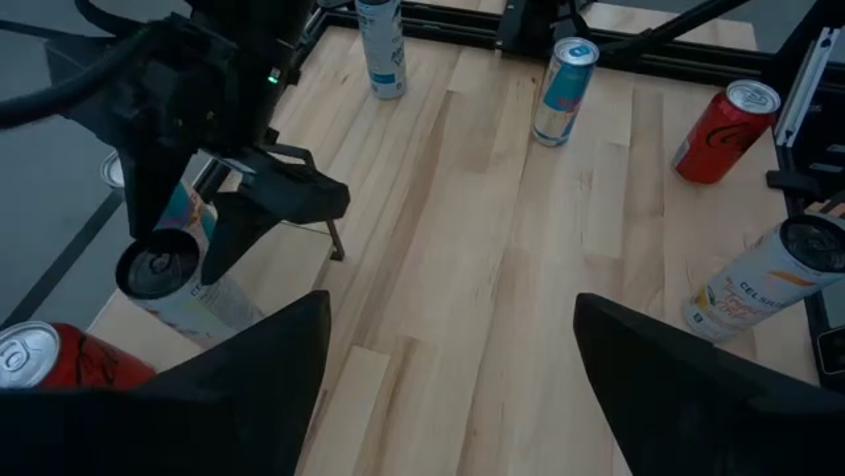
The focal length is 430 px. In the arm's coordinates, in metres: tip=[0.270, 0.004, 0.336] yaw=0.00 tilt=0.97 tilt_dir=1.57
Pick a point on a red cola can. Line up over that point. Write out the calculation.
Red cola can: pixel (54, 357)
Where the gripper would land: below the image
Gap right in the image ≈ -0.261 m
Gap up in the image ≈ 0.056 m
Image right, in the arm's axes = (cos(yaw), sin(yaw)) = (cos(0.00), sin(0.00)) = (1.000, 0.000)
Image up, in the arm's axes = (-sin(yaw), cos(yaw)) = (0.000, 1.000)
Move = gap right × image right + gap up × image up = -0.261 × (1.000, 0.000) + 0.056 × (0.000, 1.000) = (-0.261, 0.056) m
Target = tip + move = (0.270, 0.004) + (-0.261, 0.056) = (0.009, 0.060) m
Length of the move = √((-0.261)² + 0.056²) = 0.267 m
Already lined up (within 0.02 m)? 0.267 ≥ 0.02, so no
